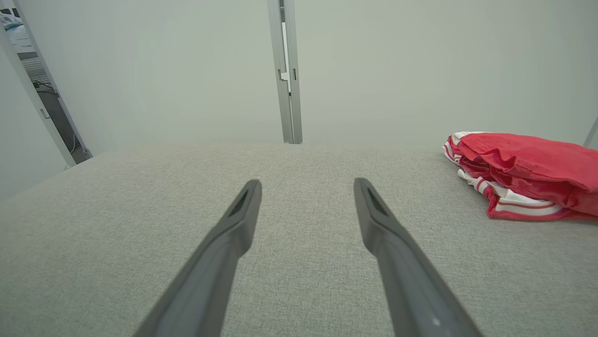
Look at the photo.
In this image, the point at (176, 23) is behind the point at (280, 157) by roughly 30.7 centimeters.
In this image, the point at (381, 40) is behind the point at (457, 267) by roughly 45.9 centimeters.
In this image, the point at (394, 29) is behind the point at (472, 153) by roughly 31.9 centimeters.
Taking depth into account, the point at (472, 153) and the point at (381, 40) are 49.3 centimeters apart.
Relative to the camera, the point at (172, 147) sits at a depth of 56.0 centimeters.
